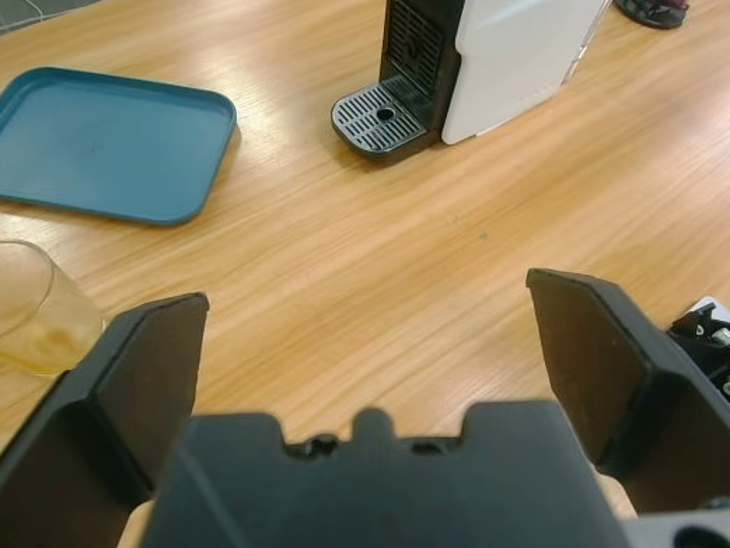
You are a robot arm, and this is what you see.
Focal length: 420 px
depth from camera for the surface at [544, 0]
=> It's roughly 38 centimetres from the lens.
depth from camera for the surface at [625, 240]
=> It's roughly 42 centimetres from the lens.
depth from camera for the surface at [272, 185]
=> It's roughly 42 centimetres from the lens.
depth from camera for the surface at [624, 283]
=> It's roughly 39 centimetres from the lens.
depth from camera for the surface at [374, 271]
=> It's roughly 38 centimetres from the lens.
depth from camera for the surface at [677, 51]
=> It's roughly 59 centimetres from the lens.
